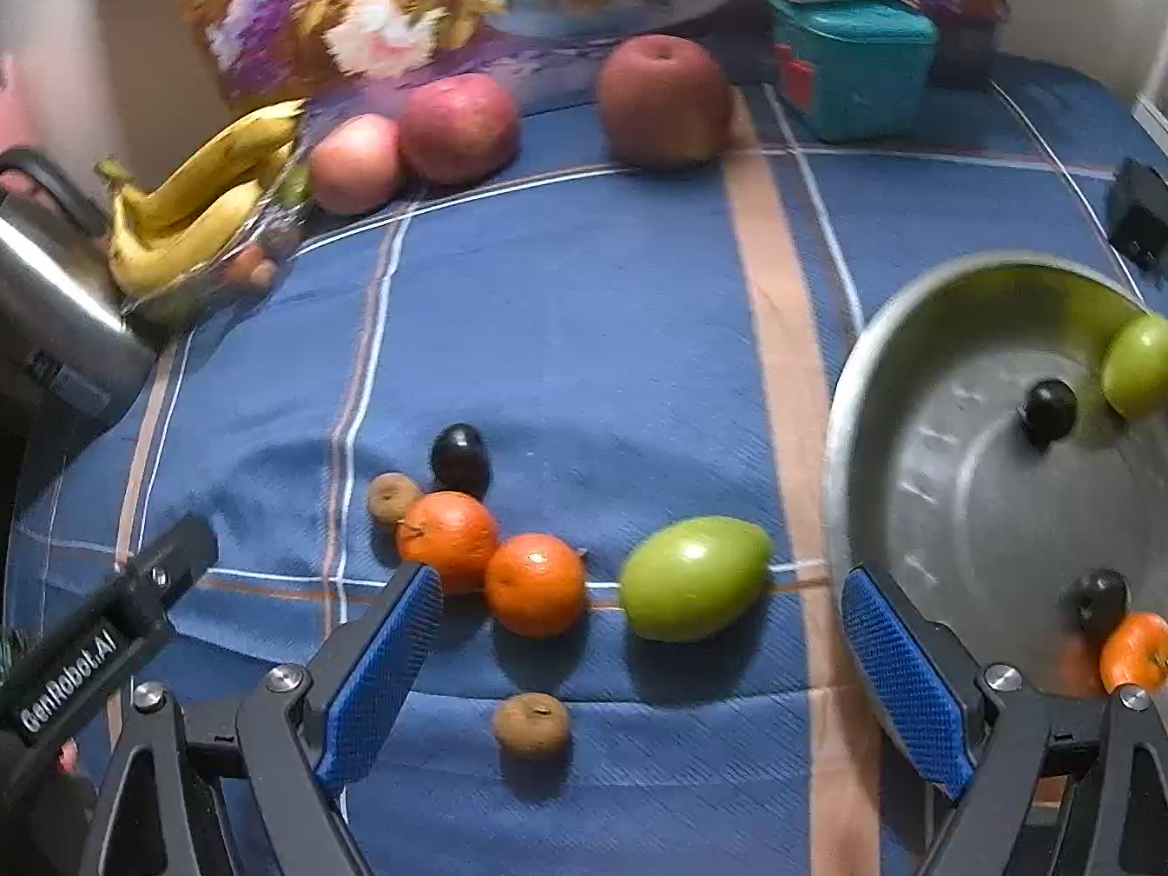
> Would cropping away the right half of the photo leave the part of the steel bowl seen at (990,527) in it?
No
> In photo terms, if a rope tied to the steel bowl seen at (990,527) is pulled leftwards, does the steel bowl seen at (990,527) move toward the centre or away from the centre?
Toward the centre
